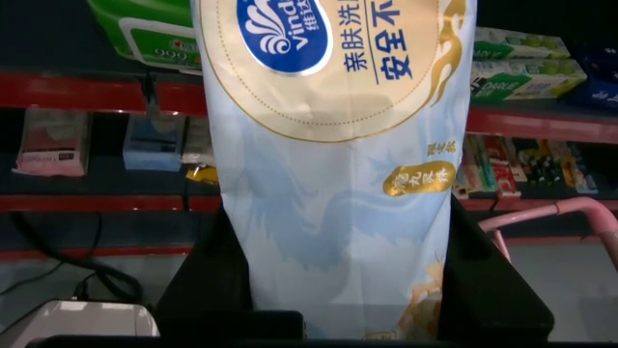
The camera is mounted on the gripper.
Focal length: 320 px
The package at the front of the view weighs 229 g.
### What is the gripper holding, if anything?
It is holding a Vinda-branded soft package in pale blue and cream.

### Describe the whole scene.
A large pale blue and cream package is in front of dark shelves with red edges. Boxes and other packaged goods sit on the shelves behind it. A pink tubular bar is visible on the right, and a white object with black cables nearby is at the lower left.

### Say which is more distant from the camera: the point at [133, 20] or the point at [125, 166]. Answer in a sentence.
Of the point at [133, 20] and the point at [125, 166], the more distant from the viewpoint is the point at [125, 166].

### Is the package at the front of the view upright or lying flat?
Upright

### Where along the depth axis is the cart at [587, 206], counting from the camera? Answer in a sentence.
Looking through the camera, the cart at [587, 206] is about 509 millimeters away.

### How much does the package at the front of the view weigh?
It weighs 229 g.

